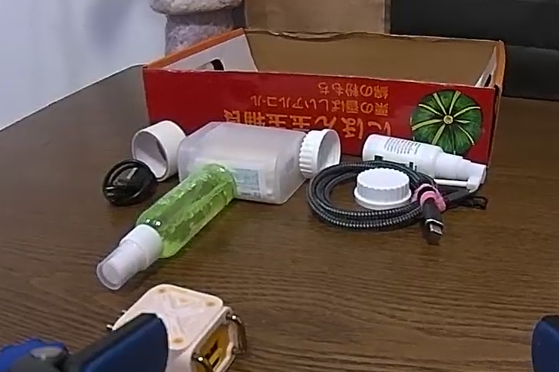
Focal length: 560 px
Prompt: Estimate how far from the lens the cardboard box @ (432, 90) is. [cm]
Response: 44.0 cm

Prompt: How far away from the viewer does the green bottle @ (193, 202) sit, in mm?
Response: 353 mm

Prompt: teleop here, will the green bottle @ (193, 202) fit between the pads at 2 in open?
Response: Yep

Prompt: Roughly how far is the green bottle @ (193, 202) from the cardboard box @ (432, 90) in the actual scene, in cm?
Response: 20.7 cm

